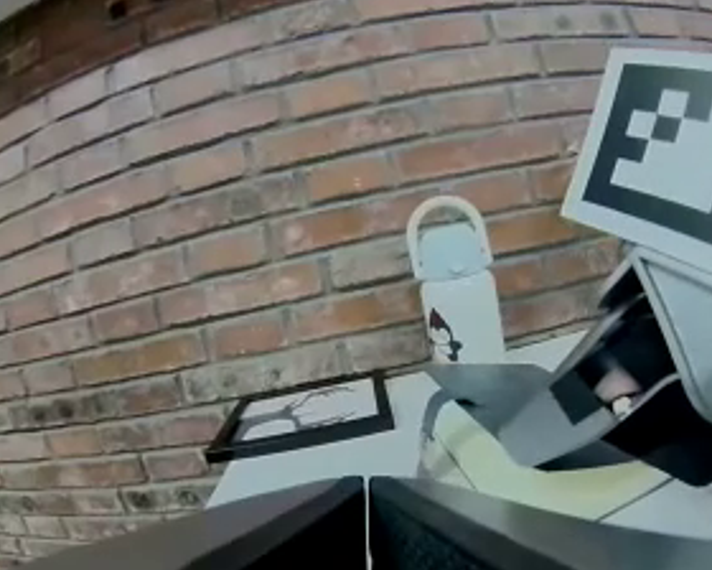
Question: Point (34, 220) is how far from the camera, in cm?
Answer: Approximately 49.7 centimetres.

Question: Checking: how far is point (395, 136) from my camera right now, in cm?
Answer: Depth: 48.5 centimetres.

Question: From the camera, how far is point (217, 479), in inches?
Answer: Depth: 21.3 inches.

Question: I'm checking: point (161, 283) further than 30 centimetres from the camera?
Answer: yes

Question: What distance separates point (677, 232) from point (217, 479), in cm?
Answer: Around 63.2 centimetres, point to point.

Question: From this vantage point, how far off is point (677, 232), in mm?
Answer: It's about 90 millimetres away.

